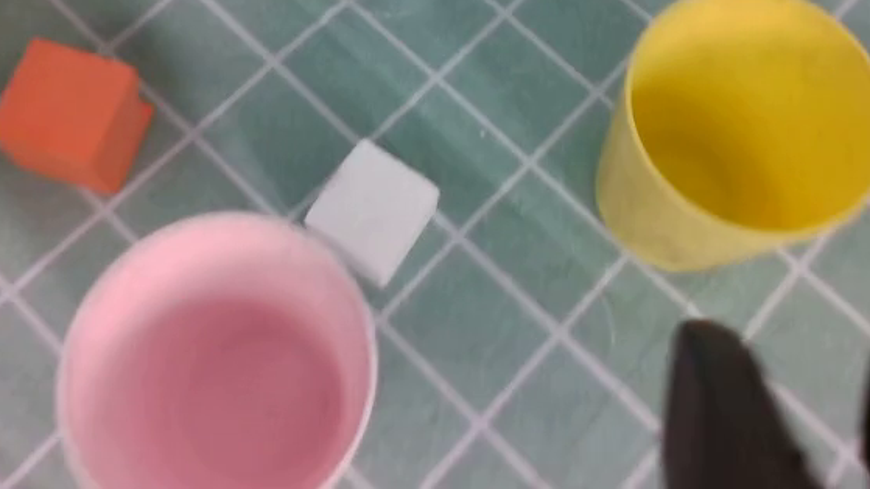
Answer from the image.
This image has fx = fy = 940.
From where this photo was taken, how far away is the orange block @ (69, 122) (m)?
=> Approximately 0.317 m
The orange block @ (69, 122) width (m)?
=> Approximately 0.051 m
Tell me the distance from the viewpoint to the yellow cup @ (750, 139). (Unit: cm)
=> Approximately 34.8 cm
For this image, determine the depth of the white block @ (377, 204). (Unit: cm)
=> Approximately 32.3 cm
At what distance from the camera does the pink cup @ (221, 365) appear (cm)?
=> Approximately 32.4 cm
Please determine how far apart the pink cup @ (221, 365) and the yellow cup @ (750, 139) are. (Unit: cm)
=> Approximately 20.6 cm
